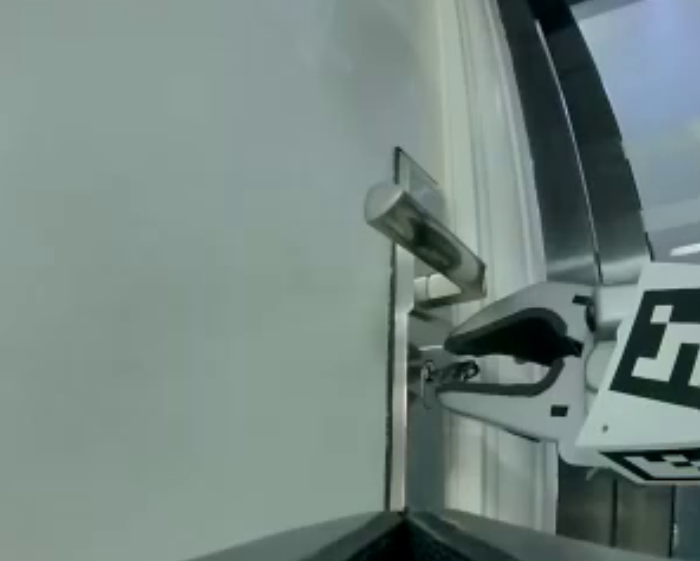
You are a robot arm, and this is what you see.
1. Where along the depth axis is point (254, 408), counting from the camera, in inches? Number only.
6.5
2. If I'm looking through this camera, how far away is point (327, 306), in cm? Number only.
21.8
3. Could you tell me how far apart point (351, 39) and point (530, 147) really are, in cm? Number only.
51.7
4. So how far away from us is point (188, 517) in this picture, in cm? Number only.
12.7
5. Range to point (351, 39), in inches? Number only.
11.9
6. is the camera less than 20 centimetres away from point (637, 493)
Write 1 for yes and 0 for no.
0
